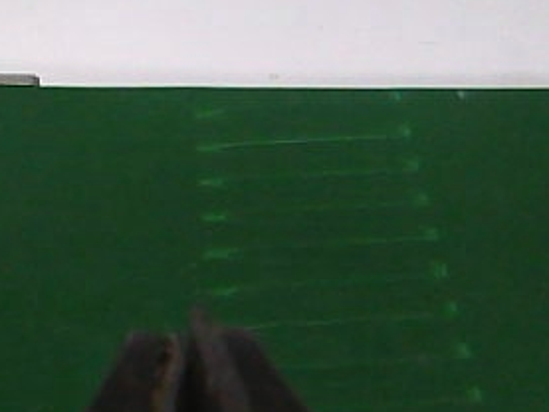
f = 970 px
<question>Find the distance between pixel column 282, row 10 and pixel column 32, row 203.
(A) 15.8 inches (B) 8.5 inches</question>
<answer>B</answer>
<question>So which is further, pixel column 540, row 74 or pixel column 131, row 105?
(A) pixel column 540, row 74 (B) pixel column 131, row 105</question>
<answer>A</answer>
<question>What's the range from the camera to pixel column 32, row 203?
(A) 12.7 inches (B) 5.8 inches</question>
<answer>A</answer>
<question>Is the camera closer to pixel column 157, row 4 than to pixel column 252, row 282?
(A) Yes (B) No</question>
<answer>B</answer>
